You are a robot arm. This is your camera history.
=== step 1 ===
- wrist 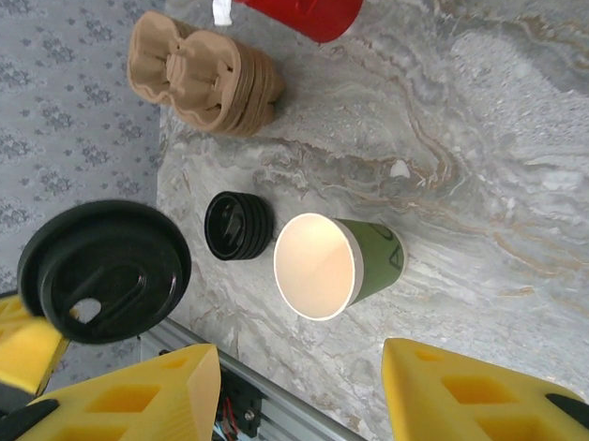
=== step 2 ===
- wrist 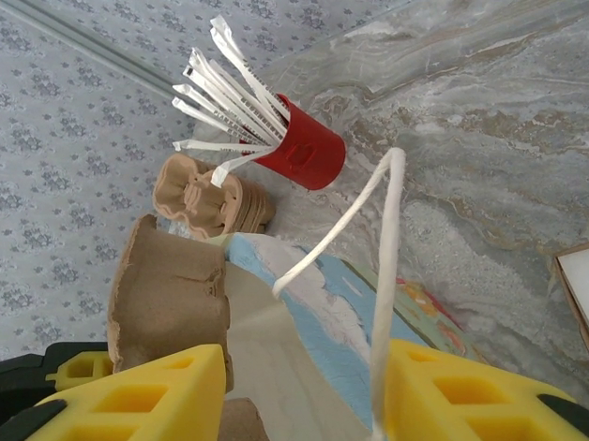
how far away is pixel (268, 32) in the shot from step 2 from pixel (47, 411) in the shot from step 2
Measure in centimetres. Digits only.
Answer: 69.5
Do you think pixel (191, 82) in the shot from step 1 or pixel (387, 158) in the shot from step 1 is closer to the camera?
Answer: pixel (387, 158) in the shot from step 1
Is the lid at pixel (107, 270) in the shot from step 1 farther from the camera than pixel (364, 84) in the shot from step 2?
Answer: no
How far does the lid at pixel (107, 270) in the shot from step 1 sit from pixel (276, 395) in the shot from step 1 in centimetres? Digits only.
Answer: 36.9
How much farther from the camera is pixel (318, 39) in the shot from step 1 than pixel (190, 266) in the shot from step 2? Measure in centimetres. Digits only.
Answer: 23.4
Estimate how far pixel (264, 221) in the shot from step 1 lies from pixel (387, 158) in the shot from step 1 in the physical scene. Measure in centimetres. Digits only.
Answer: 17.6
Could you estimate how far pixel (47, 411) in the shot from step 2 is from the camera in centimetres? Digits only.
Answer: 6.2
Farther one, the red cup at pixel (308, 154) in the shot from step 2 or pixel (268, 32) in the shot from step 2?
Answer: pixel (268, 32) in the shot from step 2
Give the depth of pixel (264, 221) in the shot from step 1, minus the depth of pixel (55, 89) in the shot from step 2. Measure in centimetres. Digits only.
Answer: -25.1
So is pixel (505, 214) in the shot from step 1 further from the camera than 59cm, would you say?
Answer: no
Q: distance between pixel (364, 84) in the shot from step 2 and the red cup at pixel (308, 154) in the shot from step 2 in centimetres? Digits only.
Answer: 15.1
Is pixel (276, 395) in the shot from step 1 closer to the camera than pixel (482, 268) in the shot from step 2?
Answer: no
